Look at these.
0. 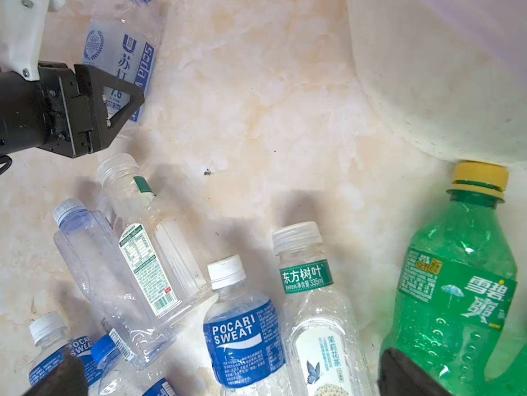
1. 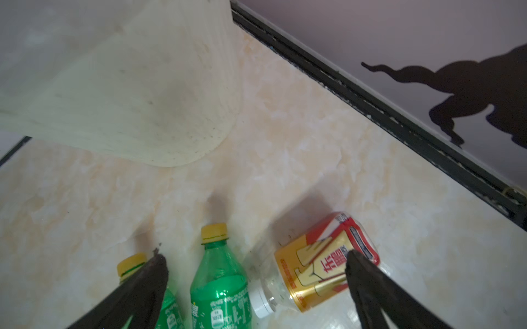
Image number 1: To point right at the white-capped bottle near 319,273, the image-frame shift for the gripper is down.
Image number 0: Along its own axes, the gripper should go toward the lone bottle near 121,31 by 0.105 m to the left and 0.087 m up.
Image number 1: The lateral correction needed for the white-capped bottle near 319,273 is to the right.
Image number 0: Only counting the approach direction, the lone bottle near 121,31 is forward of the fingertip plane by 0.274 m.
